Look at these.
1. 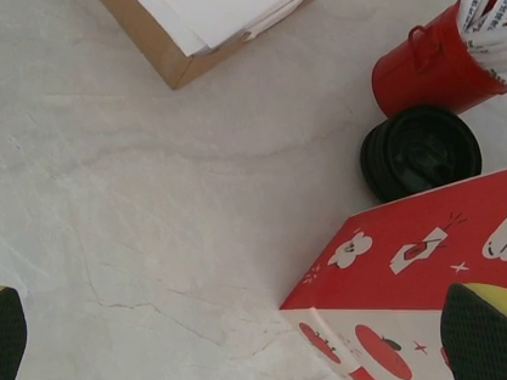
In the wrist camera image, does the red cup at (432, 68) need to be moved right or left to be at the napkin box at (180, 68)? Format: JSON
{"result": "left"}

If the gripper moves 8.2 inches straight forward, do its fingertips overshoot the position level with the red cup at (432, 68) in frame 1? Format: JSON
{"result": false}

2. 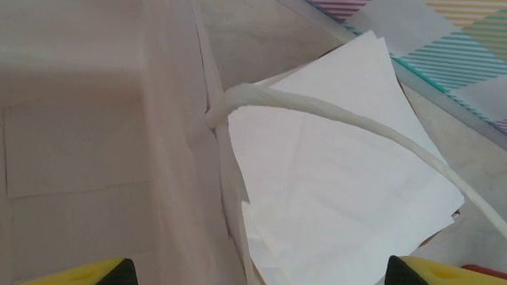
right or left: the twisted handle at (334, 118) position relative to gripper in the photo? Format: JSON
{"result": "right"}

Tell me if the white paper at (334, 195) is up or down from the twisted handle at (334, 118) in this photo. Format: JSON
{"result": "down"}

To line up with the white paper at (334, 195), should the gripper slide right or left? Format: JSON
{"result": "right"}

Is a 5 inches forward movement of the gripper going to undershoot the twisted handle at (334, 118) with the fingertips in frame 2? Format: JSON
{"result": true}

